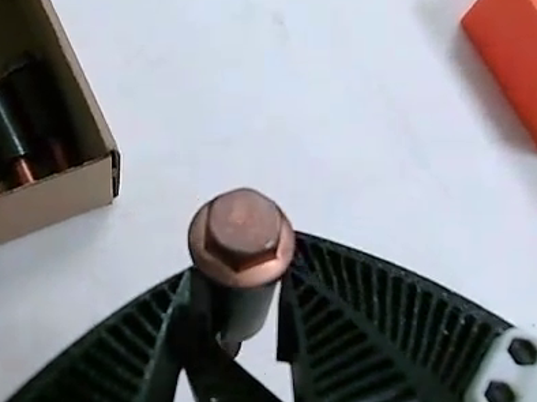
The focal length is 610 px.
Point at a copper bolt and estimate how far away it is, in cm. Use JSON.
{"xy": [240, 235], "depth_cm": 11.8}
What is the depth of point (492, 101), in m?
0.37
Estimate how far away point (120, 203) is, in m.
0.30
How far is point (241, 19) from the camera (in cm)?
36.0
